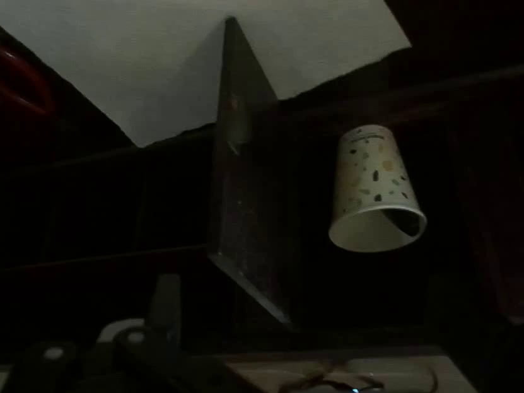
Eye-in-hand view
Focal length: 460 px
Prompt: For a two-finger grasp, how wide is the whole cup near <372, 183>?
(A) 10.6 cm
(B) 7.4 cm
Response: (B)

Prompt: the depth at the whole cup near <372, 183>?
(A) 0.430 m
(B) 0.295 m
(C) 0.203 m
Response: (A)

